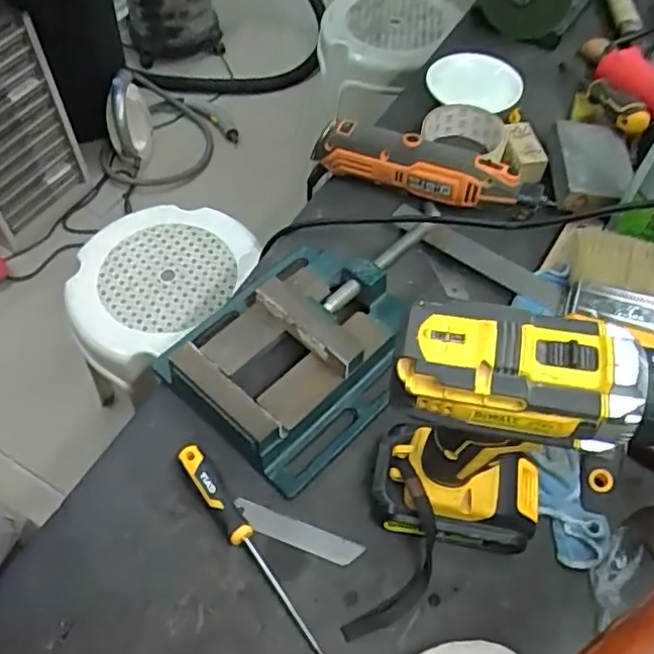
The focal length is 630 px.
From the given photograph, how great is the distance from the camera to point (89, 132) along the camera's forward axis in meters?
1.638

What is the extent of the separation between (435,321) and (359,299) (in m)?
0.225

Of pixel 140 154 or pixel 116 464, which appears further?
pixel 140 154

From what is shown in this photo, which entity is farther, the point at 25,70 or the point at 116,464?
the point at 25,70

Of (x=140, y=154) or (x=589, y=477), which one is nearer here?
(x=589, y=477)

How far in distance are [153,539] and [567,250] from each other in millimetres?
419

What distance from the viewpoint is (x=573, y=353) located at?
0.302m

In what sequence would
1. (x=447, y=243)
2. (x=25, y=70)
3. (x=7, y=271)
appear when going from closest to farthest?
(x=447, y=243)
(x=25, y=70)
(x=7, y=271)

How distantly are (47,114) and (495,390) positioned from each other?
1475 mm

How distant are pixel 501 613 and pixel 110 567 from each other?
268 millimetres

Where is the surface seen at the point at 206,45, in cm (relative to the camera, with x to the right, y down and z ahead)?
(-37.0, -86.1, 195.1)

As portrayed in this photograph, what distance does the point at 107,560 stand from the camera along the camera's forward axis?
1.445 feet

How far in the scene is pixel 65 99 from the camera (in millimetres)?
1528

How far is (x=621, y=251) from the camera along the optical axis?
21.35 inches

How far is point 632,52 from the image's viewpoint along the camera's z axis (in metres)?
0.692

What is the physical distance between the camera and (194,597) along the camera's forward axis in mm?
423

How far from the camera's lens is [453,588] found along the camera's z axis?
0.432 meters

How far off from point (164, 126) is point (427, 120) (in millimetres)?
1315

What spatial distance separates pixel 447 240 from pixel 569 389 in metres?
0.309

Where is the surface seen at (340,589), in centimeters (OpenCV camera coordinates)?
(0.9, 18.0, 43.1)

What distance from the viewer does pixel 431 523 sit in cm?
42.9

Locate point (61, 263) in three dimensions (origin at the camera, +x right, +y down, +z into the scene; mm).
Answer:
(-601, -142, 1421)

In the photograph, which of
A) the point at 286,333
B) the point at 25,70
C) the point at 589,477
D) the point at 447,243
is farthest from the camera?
the point at 25,70
